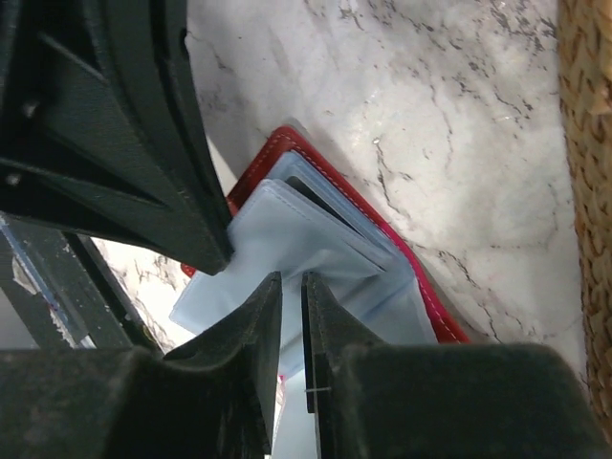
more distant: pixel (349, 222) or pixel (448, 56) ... Pixel (349, 222)
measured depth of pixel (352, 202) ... 6 inches
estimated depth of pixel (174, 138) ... 4 inches
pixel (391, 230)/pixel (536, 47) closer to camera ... Pixel (536, 47)
